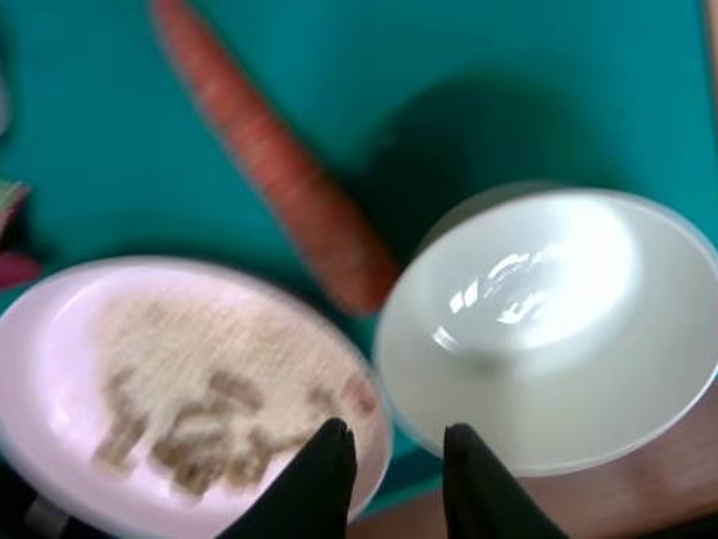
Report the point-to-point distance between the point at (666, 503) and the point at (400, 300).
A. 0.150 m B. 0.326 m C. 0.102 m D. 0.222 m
D
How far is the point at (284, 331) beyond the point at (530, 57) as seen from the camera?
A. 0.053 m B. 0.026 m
A
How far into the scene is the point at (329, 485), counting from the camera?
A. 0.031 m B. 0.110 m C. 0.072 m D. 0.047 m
C
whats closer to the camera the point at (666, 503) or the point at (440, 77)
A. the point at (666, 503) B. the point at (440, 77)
B
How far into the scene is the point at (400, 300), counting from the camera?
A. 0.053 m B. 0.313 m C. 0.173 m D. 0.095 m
C
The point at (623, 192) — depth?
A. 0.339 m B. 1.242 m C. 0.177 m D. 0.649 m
C
